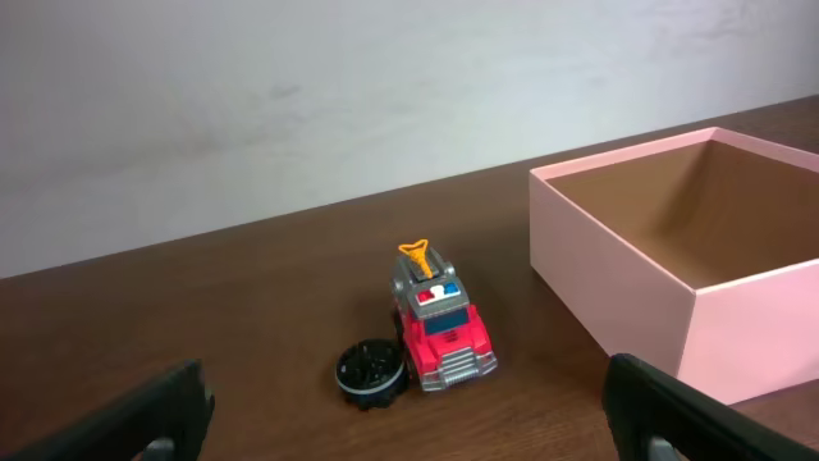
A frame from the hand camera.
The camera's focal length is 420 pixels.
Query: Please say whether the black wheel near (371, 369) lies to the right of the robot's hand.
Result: no
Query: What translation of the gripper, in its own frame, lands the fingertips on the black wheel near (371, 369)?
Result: left 2.8 cm, then down 15.3 cm, then forward 15.9 cm
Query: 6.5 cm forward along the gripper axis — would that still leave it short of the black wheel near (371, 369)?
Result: yes
